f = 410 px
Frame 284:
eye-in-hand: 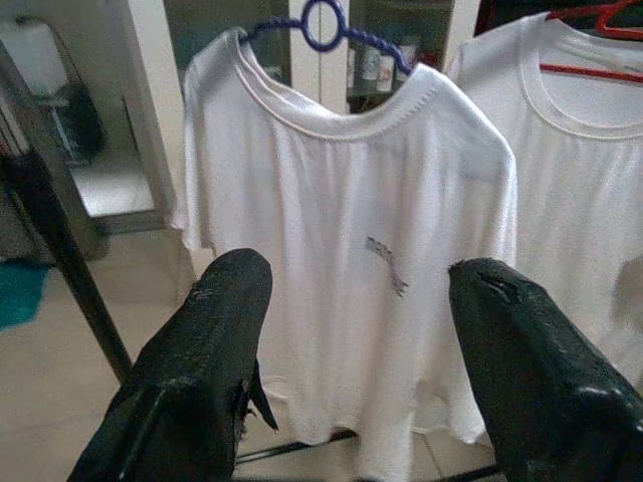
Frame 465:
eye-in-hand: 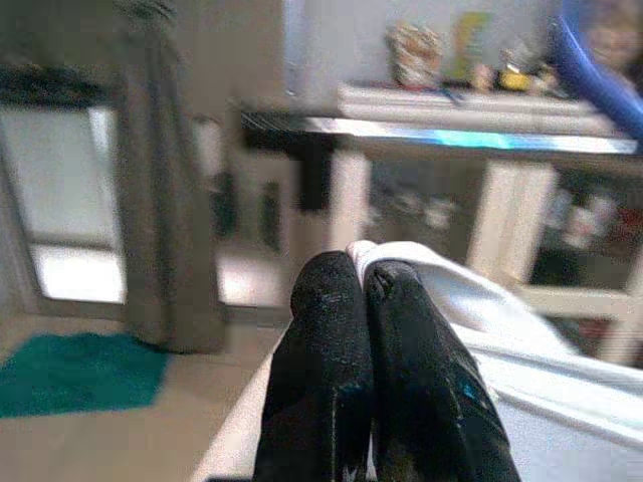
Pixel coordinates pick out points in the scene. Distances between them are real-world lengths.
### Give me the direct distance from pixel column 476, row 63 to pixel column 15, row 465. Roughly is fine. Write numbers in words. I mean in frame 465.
One thousand three hundred seventy-three millimetres.

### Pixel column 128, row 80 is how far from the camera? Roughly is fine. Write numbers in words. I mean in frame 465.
Eight hundred seventy-one millimetres.

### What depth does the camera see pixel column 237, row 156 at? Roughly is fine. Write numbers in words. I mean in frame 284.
Four hundred forty millimetres.

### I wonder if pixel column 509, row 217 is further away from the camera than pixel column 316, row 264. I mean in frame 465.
Yes.

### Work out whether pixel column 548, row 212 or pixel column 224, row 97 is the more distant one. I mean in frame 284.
Pixel column 548, row 212.

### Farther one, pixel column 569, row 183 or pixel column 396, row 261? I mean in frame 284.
Pixel column 569, row 183.

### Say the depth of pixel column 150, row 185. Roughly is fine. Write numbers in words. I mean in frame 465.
Nine hundred forty-seven millimetres.

